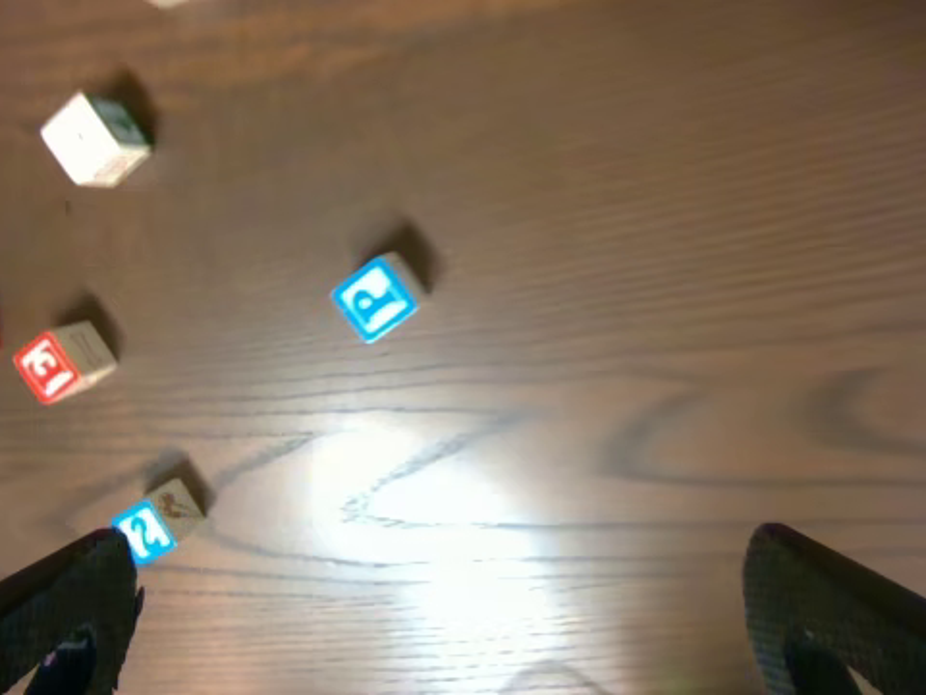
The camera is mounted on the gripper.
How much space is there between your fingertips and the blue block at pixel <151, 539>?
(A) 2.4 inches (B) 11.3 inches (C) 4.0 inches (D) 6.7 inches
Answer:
(B) 11.3 inches
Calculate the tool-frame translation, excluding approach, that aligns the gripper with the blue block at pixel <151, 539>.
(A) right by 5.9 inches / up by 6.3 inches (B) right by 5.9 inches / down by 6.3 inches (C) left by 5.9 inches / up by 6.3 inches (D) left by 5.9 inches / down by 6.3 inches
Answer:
(D) left by 5.9 inches / down by 6.3 inches
